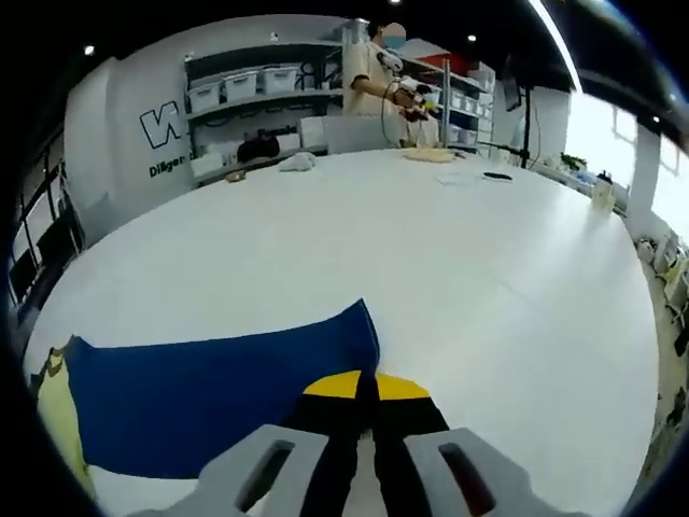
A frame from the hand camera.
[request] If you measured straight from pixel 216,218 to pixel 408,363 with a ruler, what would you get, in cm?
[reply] Just about 43.3 centimetres.
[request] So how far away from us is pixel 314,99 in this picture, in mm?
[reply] Close to 2013 millimetres.
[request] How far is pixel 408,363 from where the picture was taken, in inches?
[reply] Depth: 5.5 inches.
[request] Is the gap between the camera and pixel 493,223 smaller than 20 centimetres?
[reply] No
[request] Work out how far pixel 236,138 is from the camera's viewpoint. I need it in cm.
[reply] 181.9 centimetres from the camera.
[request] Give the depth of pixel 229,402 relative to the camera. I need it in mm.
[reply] It's about 108 millimetres away.
